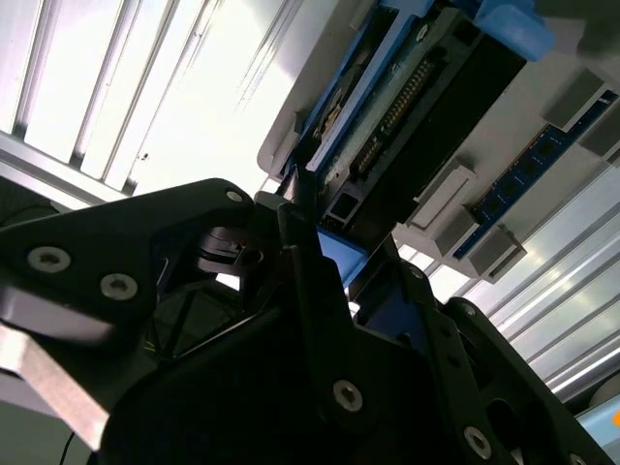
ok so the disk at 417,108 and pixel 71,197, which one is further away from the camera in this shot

Pixel 71,197 lies farther out.

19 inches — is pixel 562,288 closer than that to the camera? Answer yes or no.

yes

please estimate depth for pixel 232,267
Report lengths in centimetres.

Looks like 11.1 centimetres.

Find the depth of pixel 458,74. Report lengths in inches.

It's roughly 4.0 inches from the lens.

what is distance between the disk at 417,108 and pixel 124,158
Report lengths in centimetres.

roughly 23.3 centimetres

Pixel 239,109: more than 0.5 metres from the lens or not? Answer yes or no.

no

